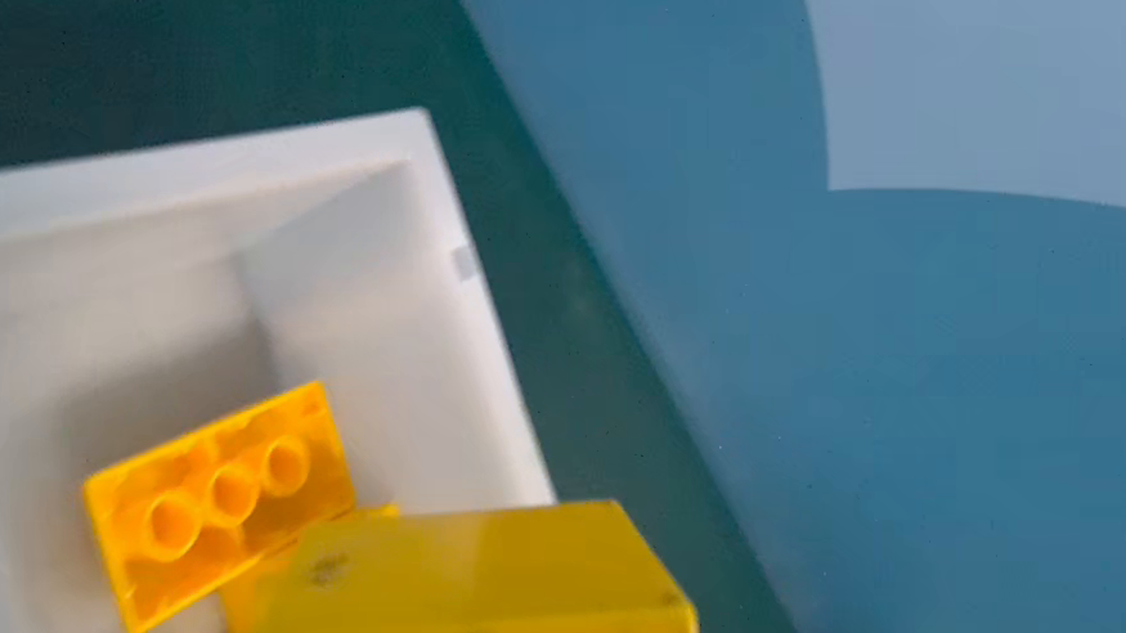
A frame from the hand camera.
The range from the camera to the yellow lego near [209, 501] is 19.9 centimeters.
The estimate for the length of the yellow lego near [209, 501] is 5.9 centimeters.
